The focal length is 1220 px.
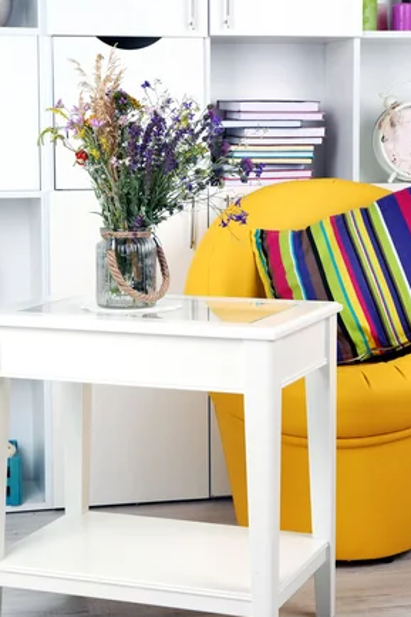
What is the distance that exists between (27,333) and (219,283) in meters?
0.80

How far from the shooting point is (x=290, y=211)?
333cm

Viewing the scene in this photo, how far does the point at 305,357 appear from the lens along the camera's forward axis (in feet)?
8.03

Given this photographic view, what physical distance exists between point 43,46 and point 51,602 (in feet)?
4.85

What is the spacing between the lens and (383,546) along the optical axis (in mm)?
2999

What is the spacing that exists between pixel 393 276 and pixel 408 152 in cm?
62

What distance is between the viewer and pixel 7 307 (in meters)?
2.55

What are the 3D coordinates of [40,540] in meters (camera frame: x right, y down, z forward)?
(-0.36, 0.50, 2.66)

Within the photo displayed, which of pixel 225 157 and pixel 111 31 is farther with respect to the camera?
pixel 111 31

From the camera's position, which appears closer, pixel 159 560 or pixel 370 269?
pixel 159 560

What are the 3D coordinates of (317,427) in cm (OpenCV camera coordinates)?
(24, 26, 263)

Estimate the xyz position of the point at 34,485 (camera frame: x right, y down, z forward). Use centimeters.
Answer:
(-51, 53, 370)

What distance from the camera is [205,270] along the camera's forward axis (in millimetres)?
3132

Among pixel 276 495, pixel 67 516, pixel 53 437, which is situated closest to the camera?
pixel 276 495

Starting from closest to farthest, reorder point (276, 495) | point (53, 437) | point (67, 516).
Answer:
point (276, 495)
point (67, 516)
point (53, 437)

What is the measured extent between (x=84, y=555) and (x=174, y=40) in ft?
4.97

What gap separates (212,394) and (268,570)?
2.70 feet

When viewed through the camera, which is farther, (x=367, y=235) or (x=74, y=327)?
(x=367, y=235)

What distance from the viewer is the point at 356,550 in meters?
2.99

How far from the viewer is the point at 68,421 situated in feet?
9.43

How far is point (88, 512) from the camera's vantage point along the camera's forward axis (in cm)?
288

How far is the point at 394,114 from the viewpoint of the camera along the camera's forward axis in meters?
3.61

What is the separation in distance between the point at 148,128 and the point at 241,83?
55.0 inches
